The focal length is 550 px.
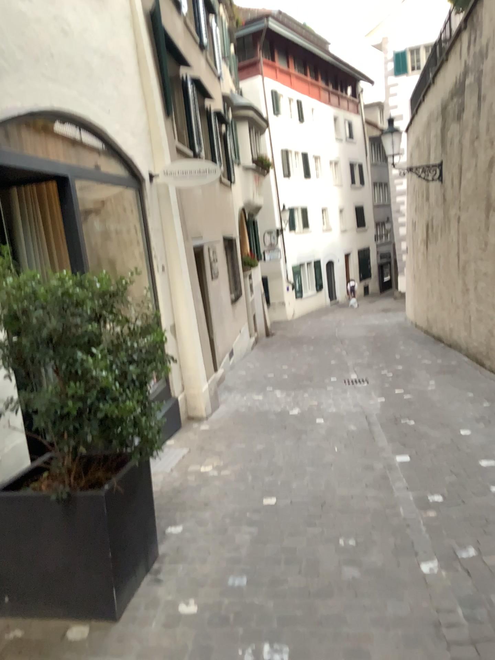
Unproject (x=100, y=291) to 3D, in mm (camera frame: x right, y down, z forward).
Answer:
(-691, -172, 2559)

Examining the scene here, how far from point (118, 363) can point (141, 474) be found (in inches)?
25.8

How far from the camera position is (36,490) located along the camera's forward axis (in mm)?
2549

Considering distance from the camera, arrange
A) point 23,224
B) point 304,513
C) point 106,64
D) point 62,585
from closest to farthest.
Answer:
point 62,585, point 304,513, point 23,224, point 106,64

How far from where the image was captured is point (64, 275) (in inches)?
98.7

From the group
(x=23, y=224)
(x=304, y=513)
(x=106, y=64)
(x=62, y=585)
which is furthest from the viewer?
(x=106, y=64)

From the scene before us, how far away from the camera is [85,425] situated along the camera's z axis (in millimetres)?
2439

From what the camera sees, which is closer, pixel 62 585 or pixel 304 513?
pixel 62 585

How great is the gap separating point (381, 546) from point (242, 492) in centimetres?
118

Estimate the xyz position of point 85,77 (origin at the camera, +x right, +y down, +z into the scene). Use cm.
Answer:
(-128, -197, 430)

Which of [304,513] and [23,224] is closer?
[304,513]

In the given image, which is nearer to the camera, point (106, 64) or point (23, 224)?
point (23, 224)

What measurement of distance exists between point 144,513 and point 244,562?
1.98ft

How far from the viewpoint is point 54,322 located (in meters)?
2.37

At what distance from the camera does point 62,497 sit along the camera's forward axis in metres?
2.39

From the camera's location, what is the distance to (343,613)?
8.00 ft

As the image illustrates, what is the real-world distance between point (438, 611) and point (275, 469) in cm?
204

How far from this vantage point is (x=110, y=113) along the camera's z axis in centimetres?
477

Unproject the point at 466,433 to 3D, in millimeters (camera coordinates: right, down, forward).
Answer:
(1919, 924, 4820)

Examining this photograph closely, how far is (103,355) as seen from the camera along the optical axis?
248cm

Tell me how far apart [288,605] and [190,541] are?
34.1 inches

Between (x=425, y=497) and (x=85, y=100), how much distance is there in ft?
12.6

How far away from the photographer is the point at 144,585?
109 inches
